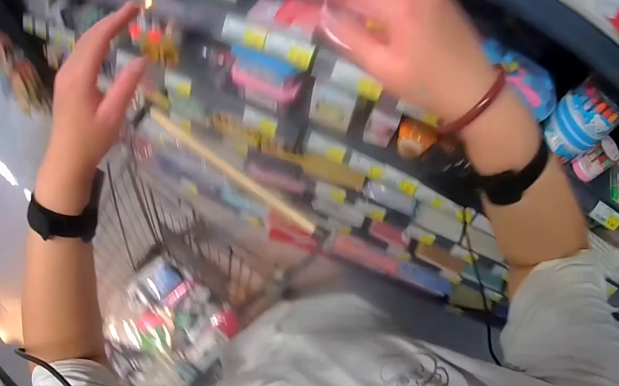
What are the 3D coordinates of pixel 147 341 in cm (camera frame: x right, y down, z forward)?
(-49.0, 45.1, 91.1)

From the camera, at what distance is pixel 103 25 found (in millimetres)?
224

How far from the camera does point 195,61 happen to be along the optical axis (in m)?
0.795

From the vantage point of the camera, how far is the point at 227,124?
0.924 m

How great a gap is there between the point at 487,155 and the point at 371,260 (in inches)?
43.94

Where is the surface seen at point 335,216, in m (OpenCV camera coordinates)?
(0.087, 0.078, 1.163)

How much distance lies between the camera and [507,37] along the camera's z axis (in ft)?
1.439

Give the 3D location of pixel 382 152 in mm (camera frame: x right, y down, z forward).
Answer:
(165, -92, 786)

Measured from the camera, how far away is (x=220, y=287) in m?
1.042

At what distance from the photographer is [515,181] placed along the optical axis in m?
0.239

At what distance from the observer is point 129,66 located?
23.3cm

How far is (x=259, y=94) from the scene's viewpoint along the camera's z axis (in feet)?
2.313

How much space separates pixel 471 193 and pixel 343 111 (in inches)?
17.58

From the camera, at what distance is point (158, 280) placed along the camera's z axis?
3.324ft

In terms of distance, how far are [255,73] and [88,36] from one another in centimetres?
44.8

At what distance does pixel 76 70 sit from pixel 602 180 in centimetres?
76.9
